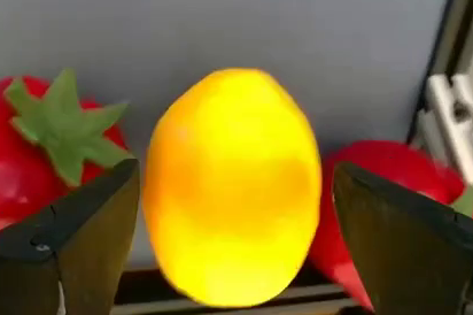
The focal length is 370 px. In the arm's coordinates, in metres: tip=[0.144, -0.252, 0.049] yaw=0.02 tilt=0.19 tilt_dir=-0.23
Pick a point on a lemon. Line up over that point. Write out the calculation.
Lemon: pixel (230, 183)
Spot straight below the gripper: (224, 177)
Gap right in the image ≈ 0.001 m
Gap up in the image ≈ 0.000 m
Image right, in the arm's axes = (cos(yaw), sin(yaw)) = (cos(0.02), sin(0.02)) = (1.000, 0.020)
Image up, in the arm's axes = (-sin(yaw), cos(yaw)) = (-0.020, 1.000)
Move = gap right × image right + gap up × image up = 0.001 × (1.000, 0.020) + 0.000 × (-0.020, 1.000) = (0.001, 0.000) m
New position = tip + move = (0.144, -0.252) + (0.001, 0.000) = (0.145, -0.252) m
Length of the move = √(0.001² + 0.000²) = 0.001 m
Lined up already (within 0.02 m)? 0.001 < 0.02, so yes
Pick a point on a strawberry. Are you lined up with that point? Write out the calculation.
Strawberry: pixel (8, 164)
Spot straight below the gripper: (224, 177)
Gap right in the image ≈ -0.060 m
Gap up in the image ≈ 0.007 m
Image right, in the arm's axes = (cos(yaw), sin(yaw)) = (cos(0.02), sin(0.02)) = (1.000, 0.020)
Image up, in the arm's axes = (-sin(yaw), cos(yaw)) = (-0.020, 1.000)
Move = gap right × image right + gap up × image up = -0.060 × (1.000, 0.020) + 0.007 × (-0.020, 1.000) = (-0.060, 0.006) m
New position = tip + move = (0.144, -0.252) + (-0.060, 0.006) = (0.084, -0.246) m
Length of the move = √((-0.060)² + 0.006²) = 0.060 m
Lined up (within 0.02 m)? 0.060 ≥ 0.02, so no
